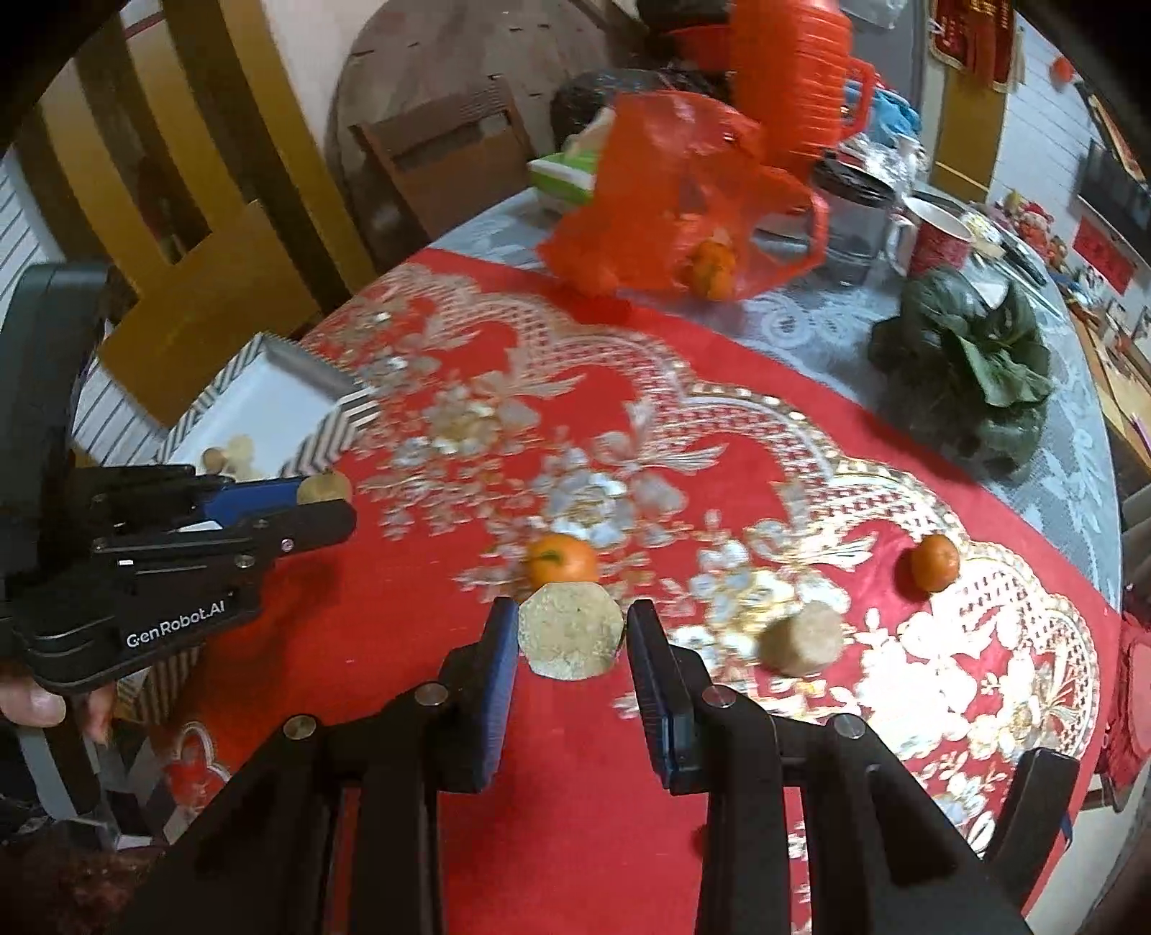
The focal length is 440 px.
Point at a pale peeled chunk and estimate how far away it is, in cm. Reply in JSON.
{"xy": [569, 624], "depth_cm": 11.9}
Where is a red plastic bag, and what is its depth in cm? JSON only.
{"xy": [681, 180], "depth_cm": 20.8}
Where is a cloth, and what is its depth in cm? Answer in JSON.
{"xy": [533, 407], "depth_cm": 29.1}
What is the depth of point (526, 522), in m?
0.248
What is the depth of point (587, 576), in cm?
20.5
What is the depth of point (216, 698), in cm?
21.1
